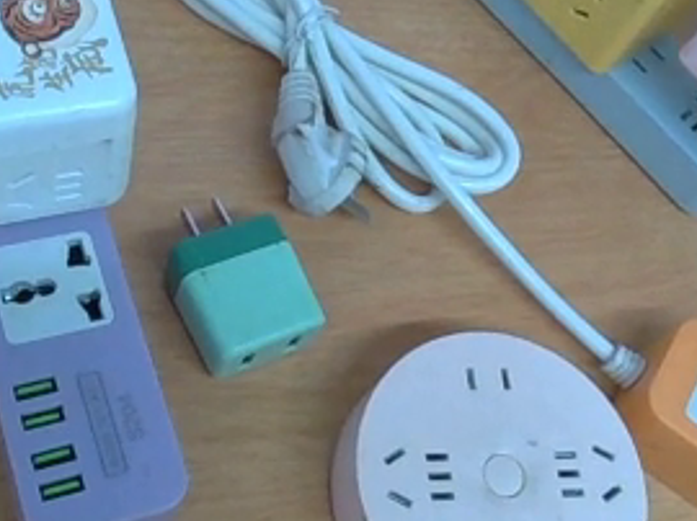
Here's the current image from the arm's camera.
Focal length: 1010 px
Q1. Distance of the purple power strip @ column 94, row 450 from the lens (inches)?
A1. 12

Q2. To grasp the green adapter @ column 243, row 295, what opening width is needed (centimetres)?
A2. 4

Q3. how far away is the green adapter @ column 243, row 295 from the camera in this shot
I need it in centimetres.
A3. 34

